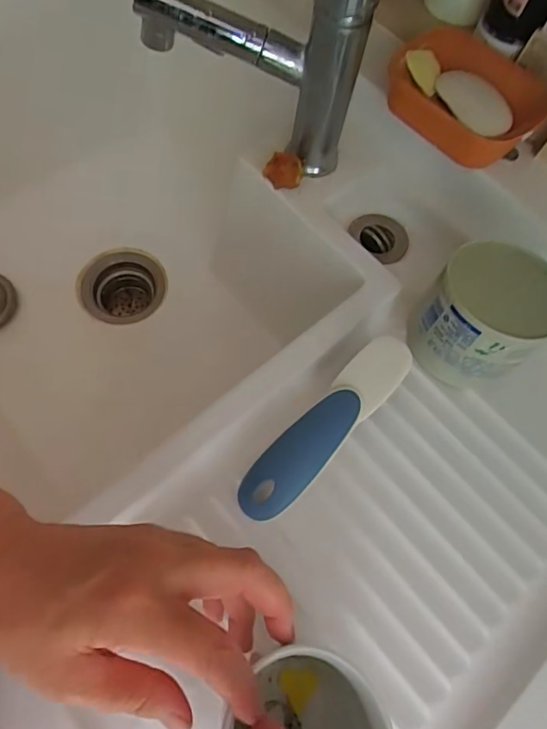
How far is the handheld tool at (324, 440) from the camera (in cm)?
36.9
